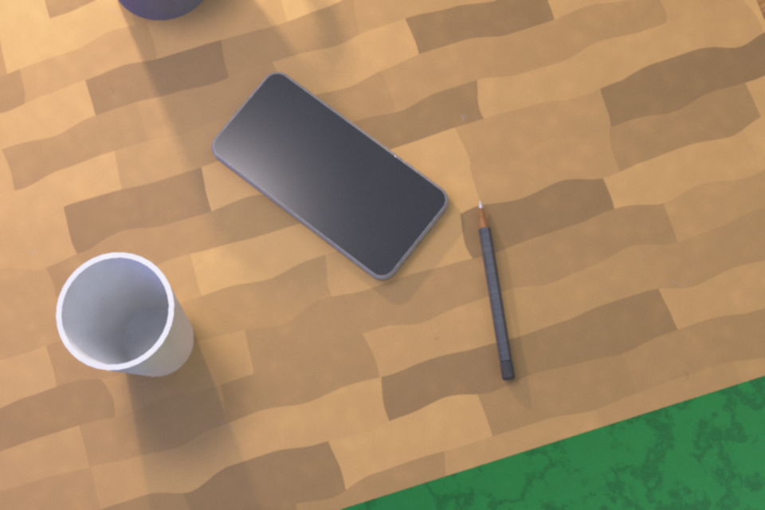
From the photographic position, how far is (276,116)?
82.4 centimetres

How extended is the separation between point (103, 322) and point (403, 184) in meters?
0.210

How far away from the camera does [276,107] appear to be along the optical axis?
2.708 ft

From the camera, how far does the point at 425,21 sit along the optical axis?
0.841 m

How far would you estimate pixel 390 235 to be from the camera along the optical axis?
31.43 inches

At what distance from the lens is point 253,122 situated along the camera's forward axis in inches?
32.44

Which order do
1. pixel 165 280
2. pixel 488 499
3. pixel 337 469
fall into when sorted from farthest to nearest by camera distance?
pixel 488 499 > pixel 337 469 > pixel 165 280

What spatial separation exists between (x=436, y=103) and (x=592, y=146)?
0.107 metres

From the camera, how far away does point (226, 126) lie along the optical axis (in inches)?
32.47

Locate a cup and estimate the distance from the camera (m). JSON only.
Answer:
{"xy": [123, 317], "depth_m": 0.791}

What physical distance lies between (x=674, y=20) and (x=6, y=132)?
1.503 ft

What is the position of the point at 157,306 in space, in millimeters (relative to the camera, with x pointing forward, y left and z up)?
(801, 146, -33)

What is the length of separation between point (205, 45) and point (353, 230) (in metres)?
0.171

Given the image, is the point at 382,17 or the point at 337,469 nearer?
the point at 337,469

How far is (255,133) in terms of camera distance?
0.822 metres

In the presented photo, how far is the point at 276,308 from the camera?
80.1 cm

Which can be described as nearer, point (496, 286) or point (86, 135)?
point (496, 286)

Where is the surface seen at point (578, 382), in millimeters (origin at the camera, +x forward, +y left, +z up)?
(775, -123, -80)
